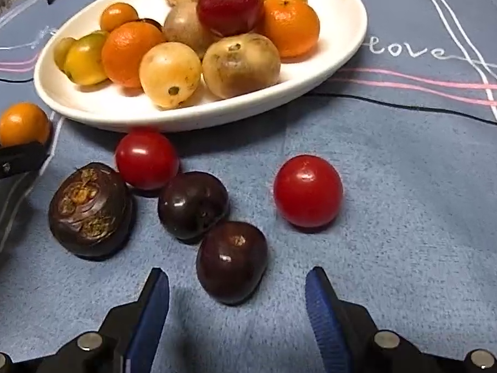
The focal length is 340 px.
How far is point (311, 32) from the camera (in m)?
0.199
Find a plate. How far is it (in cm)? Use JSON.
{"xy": [110, 103], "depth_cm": 21.3}
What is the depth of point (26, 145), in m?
0.177
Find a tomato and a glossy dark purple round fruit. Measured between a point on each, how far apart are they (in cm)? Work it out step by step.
Tomato: pixel (308, 190), depth ≈ 13.2 cm
Glossy dark purple round fruit: pixel (232, 254), depth ≈ 12.0 cm
Offset across the image ≈ 3.8 cm
Depth offset = 13.2 - 12.0 = 1.2 cm
Total distance = √(offset across the image² + depth offset²) = √(3.8² + 1.2²) = 4.0 cm
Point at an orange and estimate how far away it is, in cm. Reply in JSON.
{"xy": [126, 46], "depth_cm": 18.8}
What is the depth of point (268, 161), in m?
0.174
